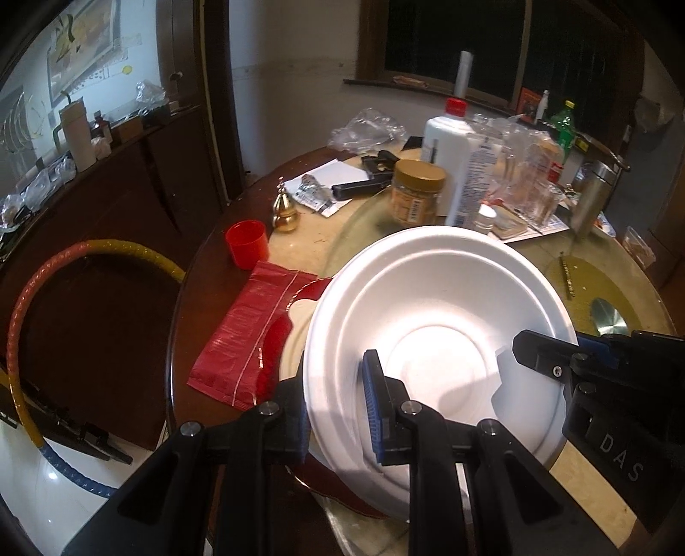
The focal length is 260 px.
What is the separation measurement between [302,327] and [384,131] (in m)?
0.556

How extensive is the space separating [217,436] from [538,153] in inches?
22.33

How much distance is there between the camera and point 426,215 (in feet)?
1.085

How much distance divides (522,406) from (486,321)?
0.054m

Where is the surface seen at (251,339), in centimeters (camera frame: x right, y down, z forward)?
(-8.8, 5.1, 25.3)

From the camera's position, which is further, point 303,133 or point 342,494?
point 303,133

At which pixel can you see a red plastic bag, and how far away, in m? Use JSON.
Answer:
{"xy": [240, 337], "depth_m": 0.253}

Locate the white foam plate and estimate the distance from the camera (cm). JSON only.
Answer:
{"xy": [436, 324], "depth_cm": 14.0}

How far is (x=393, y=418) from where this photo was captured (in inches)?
2.97

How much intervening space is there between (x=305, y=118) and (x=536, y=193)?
1.418 m

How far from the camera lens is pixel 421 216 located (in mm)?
332

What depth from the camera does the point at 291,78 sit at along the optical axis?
3.803 feet

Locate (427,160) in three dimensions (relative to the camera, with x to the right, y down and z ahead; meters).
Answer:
(0.129, -0.187, 0.336)

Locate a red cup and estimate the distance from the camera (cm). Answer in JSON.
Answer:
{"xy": [247, 243], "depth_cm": 30.7}

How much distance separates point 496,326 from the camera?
0.433 feet

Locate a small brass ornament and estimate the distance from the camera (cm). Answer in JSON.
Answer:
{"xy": [284, 210], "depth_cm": 36.3}

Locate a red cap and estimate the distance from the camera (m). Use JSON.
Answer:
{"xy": [455, 107], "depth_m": 0.276}

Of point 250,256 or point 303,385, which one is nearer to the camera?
point 303,385

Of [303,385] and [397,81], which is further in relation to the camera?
[397,81]

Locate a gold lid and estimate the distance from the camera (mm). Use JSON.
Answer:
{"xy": [420, 173], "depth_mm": 303}

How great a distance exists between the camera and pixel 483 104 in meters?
1.041

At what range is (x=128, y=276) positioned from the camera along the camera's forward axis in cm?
70.3

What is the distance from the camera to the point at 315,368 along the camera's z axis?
88 mm
